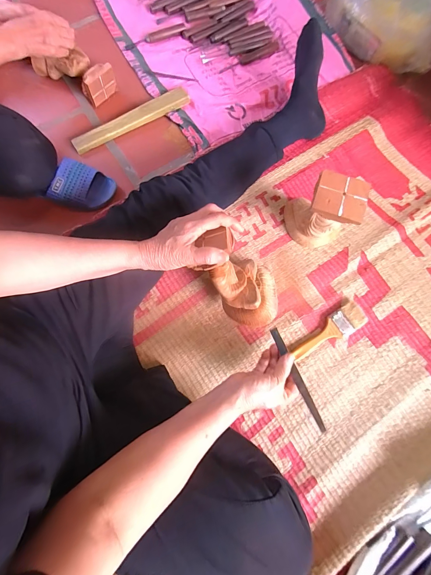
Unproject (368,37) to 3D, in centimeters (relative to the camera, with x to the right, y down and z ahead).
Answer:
(35.2, -57.7, 62.3)

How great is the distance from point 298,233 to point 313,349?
222 mm

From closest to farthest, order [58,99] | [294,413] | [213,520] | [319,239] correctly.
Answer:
[213,520]
[294,413]
[319,239]
[58,99]

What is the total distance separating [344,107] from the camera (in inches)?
25.28

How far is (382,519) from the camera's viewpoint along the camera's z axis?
472 mm

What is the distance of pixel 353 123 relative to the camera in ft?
2.087

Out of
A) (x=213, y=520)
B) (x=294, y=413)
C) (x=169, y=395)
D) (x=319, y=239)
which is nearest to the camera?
(x=213, y=520)

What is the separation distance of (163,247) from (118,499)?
0.928 ft

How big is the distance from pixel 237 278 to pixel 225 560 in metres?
0.358

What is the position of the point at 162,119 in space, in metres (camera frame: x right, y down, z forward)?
(-0.124, -0.390, 0.633)

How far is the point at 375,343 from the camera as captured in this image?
555 mm

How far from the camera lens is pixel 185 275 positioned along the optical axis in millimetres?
571

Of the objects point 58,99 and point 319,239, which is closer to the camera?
point 319,239

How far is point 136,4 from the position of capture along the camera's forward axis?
27.59 inches

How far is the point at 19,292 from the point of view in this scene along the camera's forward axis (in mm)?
357

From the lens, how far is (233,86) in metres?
0.653

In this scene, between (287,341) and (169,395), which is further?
(287,341)

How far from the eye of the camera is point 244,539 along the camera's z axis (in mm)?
370

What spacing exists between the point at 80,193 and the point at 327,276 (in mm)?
521

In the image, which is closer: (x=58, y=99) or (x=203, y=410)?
(x=203, y=410)

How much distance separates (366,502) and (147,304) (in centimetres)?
48.1

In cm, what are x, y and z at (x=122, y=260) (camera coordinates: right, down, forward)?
(-12.5, -3.8, 38.2)

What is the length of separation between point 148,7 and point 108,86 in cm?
30.2
